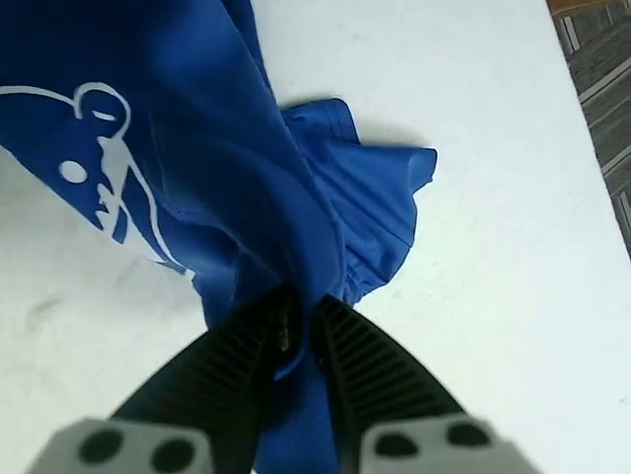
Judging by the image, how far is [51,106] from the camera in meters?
0.197

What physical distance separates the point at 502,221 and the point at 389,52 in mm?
143

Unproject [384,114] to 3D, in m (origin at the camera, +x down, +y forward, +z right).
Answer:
(-0.077, 0.278, 0.038)

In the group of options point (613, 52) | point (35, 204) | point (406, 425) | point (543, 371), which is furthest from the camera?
point (613, 52)

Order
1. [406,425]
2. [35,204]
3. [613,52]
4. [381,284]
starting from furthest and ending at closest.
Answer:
[613,52] > [381,284] > [35,204] > [406,425]

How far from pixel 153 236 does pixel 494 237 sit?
0.230 metres

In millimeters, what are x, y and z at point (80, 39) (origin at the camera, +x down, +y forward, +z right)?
(-84, 190, -104)

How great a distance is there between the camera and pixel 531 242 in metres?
0.334

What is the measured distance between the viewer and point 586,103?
1.254m

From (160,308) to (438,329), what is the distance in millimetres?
187

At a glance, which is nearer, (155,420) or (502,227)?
(155,420)

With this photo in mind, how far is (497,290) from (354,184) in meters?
0.149

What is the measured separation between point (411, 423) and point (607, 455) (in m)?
0.434

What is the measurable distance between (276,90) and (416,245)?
0.441 ft

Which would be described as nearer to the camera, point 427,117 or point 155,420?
point 155,420

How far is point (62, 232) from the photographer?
22.7 centimetres

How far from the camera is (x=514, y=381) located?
348 mm

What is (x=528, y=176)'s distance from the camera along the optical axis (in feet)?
1.061

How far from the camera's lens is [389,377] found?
0.095 meters

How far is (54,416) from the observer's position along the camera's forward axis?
0.785 feet

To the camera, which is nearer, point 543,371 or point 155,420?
point 155,420

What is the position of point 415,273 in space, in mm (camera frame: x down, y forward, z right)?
(24, 303, 62)

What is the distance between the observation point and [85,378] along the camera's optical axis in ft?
0.794
